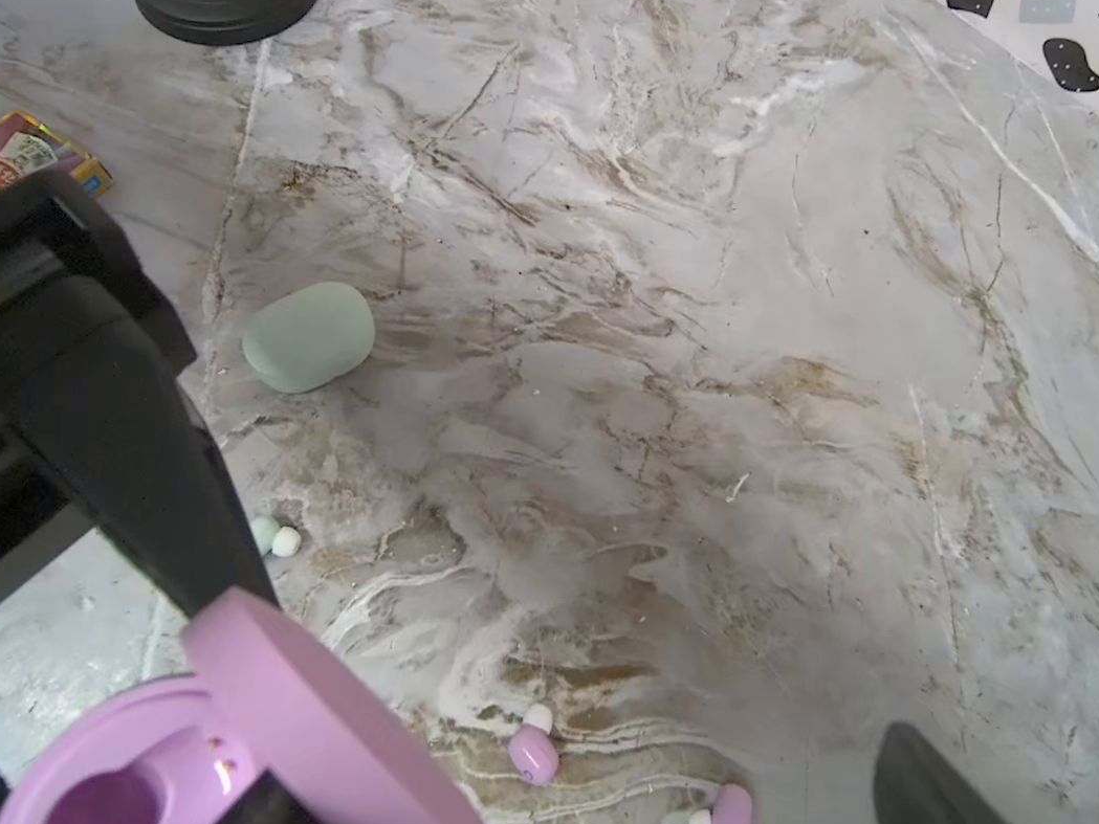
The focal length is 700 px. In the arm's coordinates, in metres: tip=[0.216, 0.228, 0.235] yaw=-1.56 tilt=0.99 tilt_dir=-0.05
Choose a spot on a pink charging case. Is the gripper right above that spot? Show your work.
Pink charging case: pixel (131, 785)
Going straight down, the gripper lands at: (556, 785)
Offset right in the image ≈ -0.068 m
Offset up in the image ≈ -0.002 m
Image right, in the arm's axes = (cos(yaw), sin(yaw)) = (cos(-1.56), sin(-1.56)) = (0.011, -1.000)
Image up, in the arm's axes = (-sin(yaw), cos(yaw)) = (1.000, 0.011)
Move = offset right × image right + offset up × image up = -0.068 × (0.011, -1.000) + (-0.002) × (1.000, 0.011) = (-0.003, 0.068) m
Target = tip + move = (0.216, 0.228) + (-0.003, 0.068) = (0.213, 0.296) m
Distance to move = √((-0.003)² + 0.068²) = 0.068 m
Lined up (within 0.02 m)? 0.068 ≥ 0.02, so no
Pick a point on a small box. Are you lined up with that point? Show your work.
Small box: pixel (13, 149)
Going straight down, the gripper lands at: (556, 785)
Offset right in the image ≈ -0.294 m
Offset up in the image ≈ 0.275 m
Image right, in the arm's axes = (cos(yaw), sin(yaw)) = (cos(-1.56), sin(-1.56)) = (0.011, -1.000)
Image up, in the arm's axes = (-sin(yaw), cos(yaw)) = (1.000, 0.011)
Move = offset right × image right + offset up × image up = -0.294 × (0.011, -1.000) + 0.275 × (1.000, 0.011) = (0.272, 0.297) m
Target = tip + move = (0.216, 0.228) + (0.272, 0.297) = (0.488, 0.525) m
Distance to move = √(0.272² + 0.297²) = 0.403 m
Lined up (within 0.02 m)? 0.403 ≥ 0.02, so no
